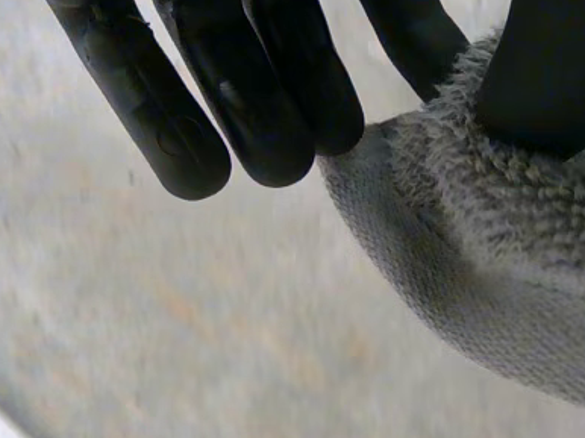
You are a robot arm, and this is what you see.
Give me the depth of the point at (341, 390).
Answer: Estimated at 69.2 centimetres.
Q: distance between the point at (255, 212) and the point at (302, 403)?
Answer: Around 22.7 centimetres, point to point.
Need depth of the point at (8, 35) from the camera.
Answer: 72.4 centimetres or so.
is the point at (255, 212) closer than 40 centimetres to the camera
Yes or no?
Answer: no
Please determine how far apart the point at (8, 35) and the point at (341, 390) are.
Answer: I get 57.3 centimetres.
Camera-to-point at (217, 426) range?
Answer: 70.0 centimetres or so.
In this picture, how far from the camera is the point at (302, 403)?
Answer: Around 69.4 centimetres.
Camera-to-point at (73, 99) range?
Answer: Roughly 72.0 centimetres from the viewpoint.
